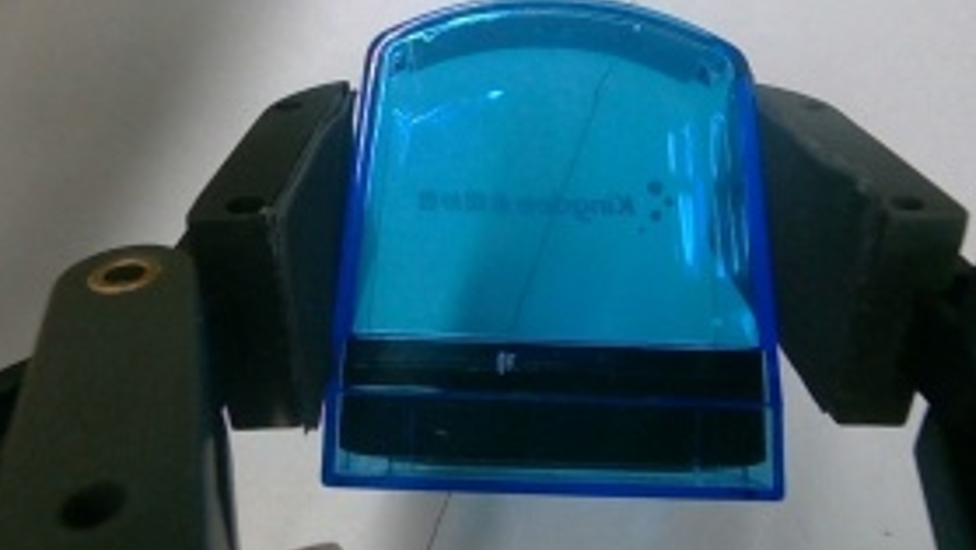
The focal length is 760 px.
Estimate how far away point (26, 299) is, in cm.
15.4
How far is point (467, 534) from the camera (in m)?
0.136
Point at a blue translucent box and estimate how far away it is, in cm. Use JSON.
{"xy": [557, 327], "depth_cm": 9.1}
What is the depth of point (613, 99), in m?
0.099
